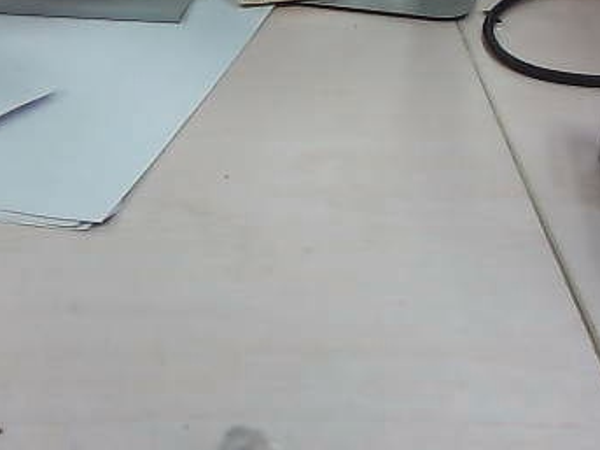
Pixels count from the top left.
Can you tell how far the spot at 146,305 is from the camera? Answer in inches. Somewhere near 12.6 in.
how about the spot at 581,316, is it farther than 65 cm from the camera no
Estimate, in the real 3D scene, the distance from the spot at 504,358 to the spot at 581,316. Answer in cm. Around 4.1 cm.
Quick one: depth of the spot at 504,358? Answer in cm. About 29.9 cm.
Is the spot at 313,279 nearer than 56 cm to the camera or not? yes
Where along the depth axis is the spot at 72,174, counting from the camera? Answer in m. That's 0.394 m.
